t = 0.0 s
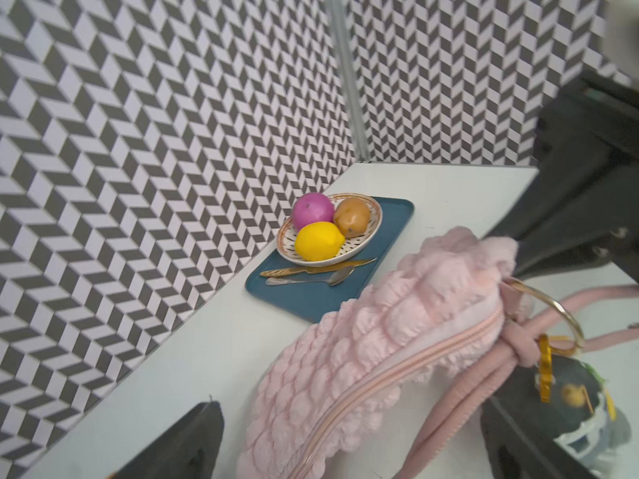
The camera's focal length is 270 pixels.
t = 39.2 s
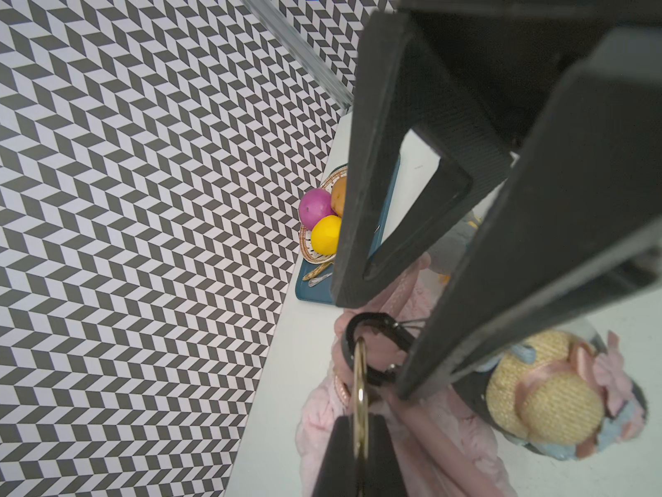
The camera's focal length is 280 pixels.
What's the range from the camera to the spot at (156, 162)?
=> Around 0.502 m.
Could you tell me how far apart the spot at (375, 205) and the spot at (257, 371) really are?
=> 0.637 m or so.
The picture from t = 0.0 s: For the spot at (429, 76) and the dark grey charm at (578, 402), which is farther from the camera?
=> The farther one is the spot at (429, 76).
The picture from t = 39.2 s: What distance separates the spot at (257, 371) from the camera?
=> That's 0.631 m.
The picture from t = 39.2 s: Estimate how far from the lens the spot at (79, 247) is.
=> 0.439 m, roughly.
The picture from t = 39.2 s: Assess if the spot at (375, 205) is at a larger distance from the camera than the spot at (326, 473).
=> yes
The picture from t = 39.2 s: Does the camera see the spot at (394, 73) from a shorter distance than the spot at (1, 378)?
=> yes
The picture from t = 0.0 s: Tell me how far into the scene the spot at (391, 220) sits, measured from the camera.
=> 0.495 m, roughly.
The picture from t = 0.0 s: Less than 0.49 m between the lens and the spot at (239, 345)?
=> yes
